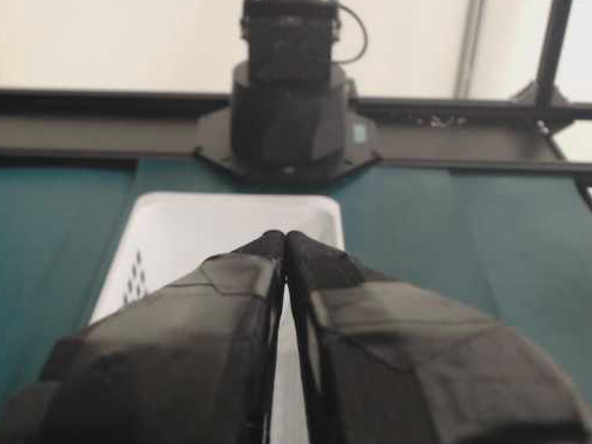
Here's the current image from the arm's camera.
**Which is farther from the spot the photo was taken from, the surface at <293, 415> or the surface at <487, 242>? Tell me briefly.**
I'd go with the surface at <487, 242>.

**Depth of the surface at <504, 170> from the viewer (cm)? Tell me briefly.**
The depth is 85.8 centimetres.

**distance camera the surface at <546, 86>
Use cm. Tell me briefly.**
It's 100.1 centimetres away.

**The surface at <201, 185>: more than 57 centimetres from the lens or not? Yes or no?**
yes

